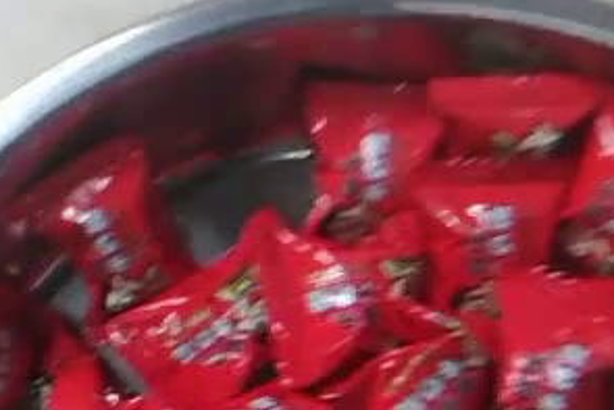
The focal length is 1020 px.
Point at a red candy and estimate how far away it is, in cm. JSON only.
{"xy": [113, 227], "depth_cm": 19.9}
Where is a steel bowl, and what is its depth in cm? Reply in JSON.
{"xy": [188, 75], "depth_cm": 19.3}
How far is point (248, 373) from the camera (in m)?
0.198
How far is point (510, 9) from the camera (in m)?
0.183
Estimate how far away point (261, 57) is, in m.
0.193
